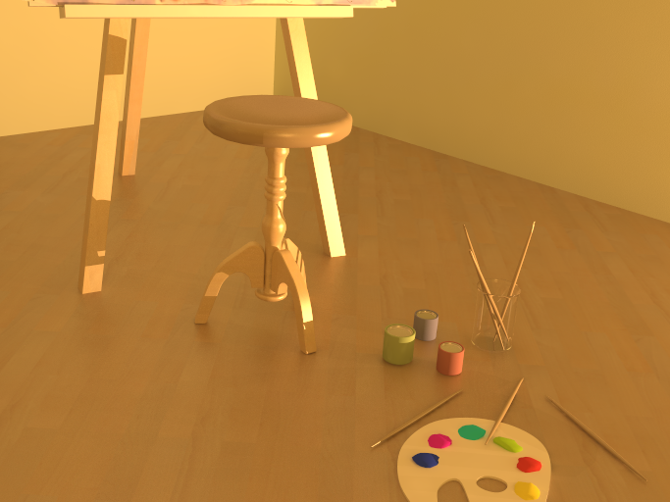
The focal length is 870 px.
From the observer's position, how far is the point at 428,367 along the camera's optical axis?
205 cm

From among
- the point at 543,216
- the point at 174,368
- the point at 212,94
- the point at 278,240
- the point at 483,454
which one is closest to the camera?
the point at 483,454

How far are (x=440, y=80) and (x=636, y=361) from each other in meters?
1.93

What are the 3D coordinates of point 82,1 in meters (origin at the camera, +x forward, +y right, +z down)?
(2.11, -0.62, -0.61)

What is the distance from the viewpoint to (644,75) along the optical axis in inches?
122

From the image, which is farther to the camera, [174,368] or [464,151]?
[464,151]

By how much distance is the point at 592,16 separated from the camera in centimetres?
318

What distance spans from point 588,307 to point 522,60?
137 cm

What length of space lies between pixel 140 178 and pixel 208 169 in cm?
29

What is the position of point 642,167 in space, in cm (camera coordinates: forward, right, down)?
(318, 112, -31)

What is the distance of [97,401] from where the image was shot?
72.1 inches

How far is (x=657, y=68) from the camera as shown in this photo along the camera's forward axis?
305 centimetres

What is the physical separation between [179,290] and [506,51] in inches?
72.2

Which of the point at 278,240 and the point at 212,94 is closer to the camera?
the point at 278,240

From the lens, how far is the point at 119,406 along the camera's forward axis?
71.6 inches

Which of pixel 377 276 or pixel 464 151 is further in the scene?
pixel 464 151

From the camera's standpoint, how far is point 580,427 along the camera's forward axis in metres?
1.85

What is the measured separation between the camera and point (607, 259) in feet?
9.09

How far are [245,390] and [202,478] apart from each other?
32 centimetres

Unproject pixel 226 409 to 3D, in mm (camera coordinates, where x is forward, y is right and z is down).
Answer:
(1834, -228, 331)

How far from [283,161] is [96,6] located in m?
0.61

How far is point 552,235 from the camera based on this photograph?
2.94 m

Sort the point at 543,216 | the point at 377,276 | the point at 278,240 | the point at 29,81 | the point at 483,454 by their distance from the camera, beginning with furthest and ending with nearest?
the point at 29,81
the point at 543,216
the point at 377,276
the point at 278,240
the point at 483,454
